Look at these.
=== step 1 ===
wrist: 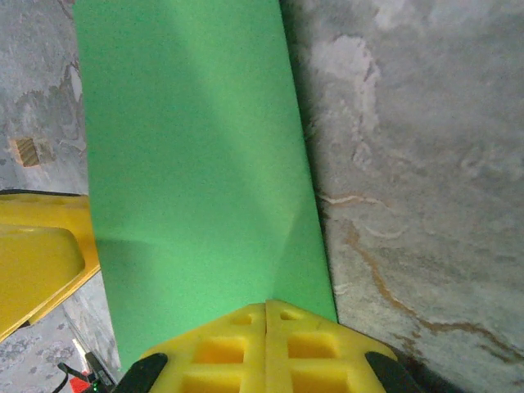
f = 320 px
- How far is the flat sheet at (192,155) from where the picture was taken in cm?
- Roughly 9.0 cm from the viewpoint.
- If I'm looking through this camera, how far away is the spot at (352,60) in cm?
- 5.5 cm.
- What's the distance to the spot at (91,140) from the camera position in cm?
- I'd say 12.2 cm.
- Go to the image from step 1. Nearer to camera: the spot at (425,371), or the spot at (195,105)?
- Looks like the spot at (425,371).
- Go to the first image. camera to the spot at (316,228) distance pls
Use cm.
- Its depth is about 7.0 cm.
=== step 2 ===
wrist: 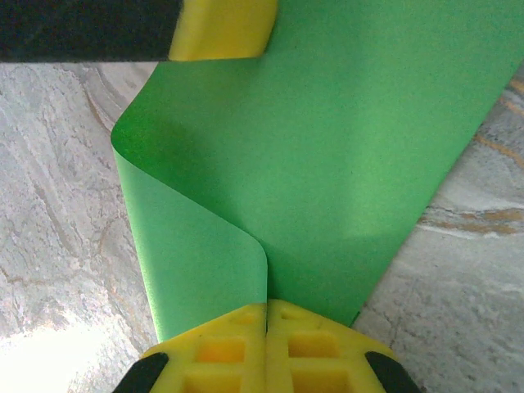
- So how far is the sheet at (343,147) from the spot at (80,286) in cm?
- ~13.2 cm
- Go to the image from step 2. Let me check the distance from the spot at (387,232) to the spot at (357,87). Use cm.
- 3.7 cm or so.
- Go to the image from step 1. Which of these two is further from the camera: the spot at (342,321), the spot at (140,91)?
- That would be the spot at (140,91).
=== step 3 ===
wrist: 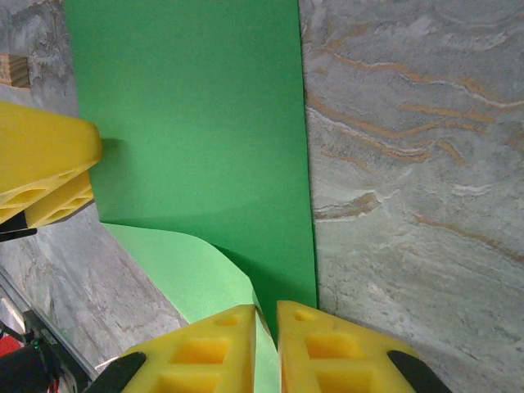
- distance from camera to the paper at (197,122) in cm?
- 13.7 cm from the camera.
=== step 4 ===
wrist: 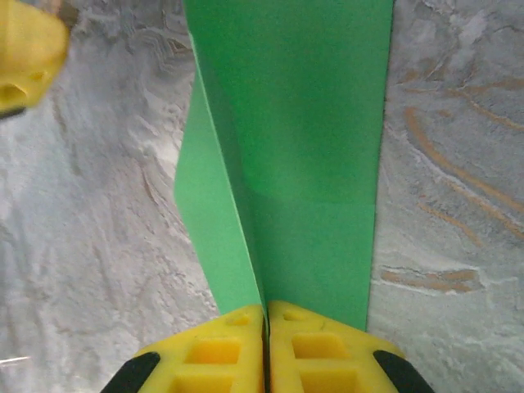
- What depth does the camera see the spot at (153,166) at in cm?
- Depth: 17.1 cm.
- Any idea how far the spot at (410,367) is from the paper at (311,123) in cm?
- Roughly 8.2 cm in a straight line.
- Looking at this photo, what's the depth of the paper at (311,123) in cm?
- About 11.5 cm from the camera.
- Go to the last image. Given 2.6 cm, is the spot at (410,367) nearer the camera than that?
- No
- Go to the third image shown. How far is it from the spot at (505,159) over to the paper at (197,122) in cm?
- My estimate is 10.8 cm.
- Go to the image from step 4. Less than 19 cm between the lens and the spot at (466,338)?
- Yes
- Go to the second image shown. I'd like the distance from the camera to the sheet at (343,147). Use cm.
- Depth: 8.2 cm.
